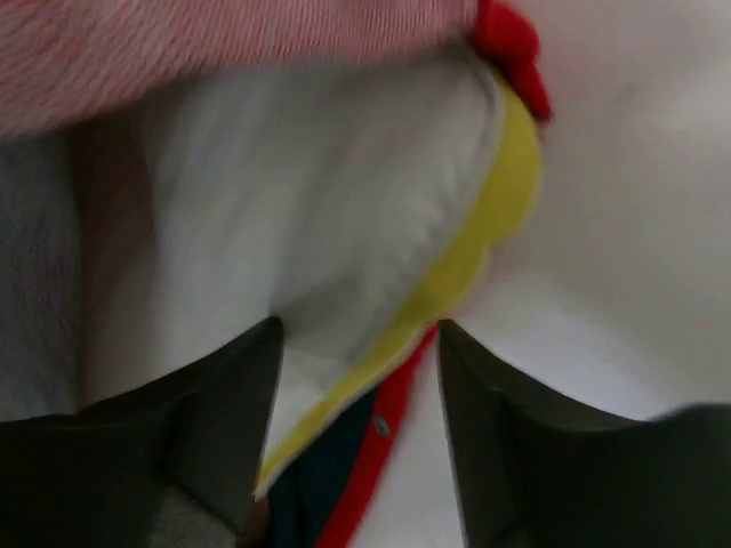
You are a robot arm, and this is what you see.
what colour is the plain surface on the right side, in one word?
white
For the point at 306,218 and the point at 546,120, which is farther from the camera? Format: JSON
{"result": "point at 546,120"}
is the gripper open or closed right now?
it's open, with a gap between the two jaws.
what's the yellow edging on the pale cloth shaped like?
it's wavy, with rounded scallops near the top.
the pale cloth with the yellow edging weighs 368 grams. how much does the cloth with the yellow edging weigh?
368 grams
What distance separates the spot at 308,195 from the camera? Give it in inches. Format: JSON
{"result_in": 5.4}
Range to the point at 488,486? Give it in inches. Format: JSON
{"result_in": 3.2}
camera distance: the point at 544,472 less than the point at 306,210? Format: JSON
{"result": true}
